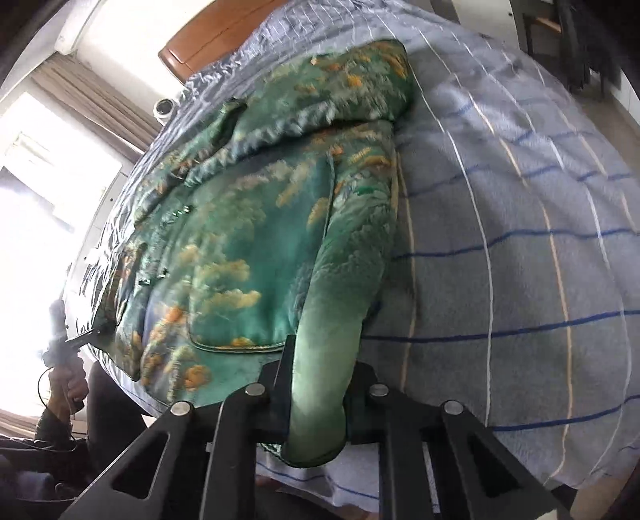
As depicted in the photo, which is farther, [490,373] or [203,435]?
[490,373]

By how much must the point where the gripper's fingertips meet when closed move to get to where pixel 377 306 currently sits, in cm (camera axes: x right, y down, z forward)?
(3.4, -1.9, 0.8)

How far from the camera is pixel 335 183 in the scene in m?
0.157

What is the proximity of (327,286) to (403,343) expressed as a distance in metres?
0.061

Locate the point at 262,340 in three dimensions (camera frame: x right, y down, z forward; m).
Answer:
(-0.032, 0.038, 0.142)

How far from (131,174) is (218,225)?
1.196m

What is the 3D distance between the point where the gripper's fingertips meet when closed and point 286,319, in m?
0.023

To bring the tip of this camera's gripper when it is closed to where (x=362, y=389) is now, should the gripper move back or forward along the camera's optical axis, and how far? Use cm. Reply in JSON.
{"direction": "back", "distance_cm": 4.8}

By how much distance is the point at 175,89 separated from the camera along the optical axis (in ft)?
5.100

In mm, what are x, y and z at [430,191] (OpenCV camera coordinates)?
(80, -59, 150)

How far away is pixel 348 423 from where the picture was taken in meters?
0.069

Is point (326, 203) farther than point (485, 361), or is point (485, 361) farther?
point (326, 203)

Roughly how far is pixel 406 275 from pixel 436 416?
0.088 meters

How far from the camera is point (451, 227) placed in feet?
0.442

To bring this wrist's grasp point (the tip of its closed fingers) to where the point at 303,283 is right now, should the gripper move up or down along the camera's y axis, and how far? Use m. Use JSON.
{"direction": "up", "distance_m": 0.033}

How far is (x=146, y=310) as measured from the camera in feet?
0.778

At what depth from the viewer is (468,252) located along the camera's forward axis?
0.409 ft

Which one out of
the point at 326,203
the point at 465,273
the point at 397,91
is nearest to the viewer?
the point at 465,273

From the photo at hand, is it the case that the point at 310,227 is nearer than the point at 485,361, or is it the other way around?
the point at 485,361

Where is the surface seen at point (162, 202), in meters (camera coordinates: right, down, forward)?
(-0.269, -0.131, 0.360)

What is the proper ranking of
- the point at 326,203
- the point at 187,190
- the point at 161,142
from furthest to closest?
1. the point at 161,142
2. the point at 187,190
3. the point at 326,203

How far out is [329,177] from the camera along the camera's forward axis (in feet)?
0.544

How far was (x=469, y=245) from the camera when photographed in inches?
4.93

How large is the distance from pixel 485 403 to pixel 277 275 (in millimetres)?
143

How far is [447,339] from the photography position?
11.3 centimetres

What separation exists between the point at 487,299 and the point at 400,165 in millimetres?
119

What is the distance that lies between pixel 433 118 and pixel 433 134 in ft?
0.089
